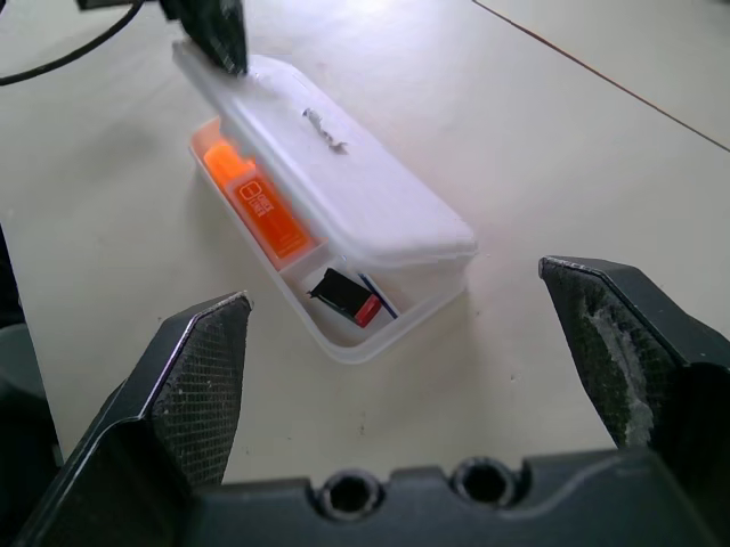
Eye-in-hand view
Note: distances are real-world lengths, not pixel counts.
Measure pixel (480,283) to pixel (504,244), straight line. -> Best guess: 28 millimetres.
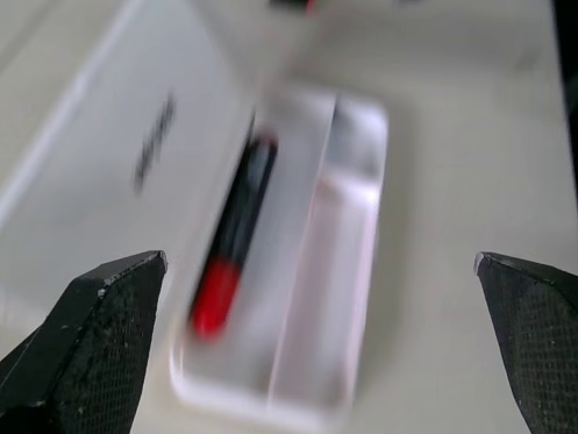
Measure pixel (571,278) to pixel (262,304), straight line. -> Best guess: 174 millimetres.
